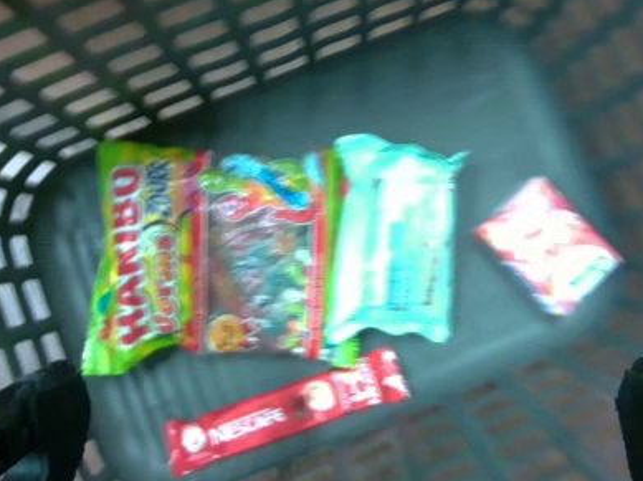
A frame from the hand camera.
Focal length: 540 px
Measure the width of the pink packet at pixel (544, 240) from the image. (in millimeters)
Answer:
73
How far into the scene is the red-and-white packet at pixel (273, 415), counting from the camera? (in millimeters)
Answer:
338
